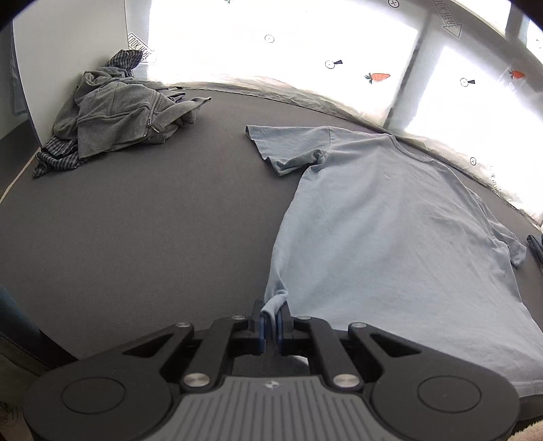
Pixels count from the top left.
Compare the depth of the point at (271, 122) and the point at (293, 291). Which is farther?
point at (271, 122)
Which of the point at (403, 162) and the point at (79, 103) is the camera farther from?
point at (403, 162)
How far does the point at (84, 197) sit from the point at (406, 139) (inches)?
33.1
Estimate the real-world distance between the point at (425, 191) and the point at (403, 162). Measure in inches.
4.2
